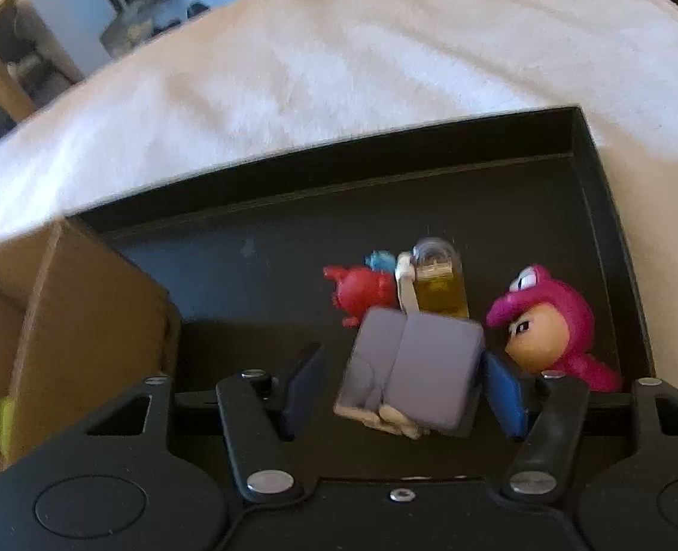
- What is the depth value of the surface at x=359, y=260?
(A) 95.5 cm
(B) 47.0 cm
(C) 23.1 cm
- C
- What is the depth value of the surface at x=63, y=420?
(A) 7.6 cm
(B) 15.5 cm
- B
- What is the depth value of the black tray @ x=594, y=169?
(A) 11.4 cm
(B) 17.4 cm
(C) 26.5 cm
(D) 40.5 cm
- B
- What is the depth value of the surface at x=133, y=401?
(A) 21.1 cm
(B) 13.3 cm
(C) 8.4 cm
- C
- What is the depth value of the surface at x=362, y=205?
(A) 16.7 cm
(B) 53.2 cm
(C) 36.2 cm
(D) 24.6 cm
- D
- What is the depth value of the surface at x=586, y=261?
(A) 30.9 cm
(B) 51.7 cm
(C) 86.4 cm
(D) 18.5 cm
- D
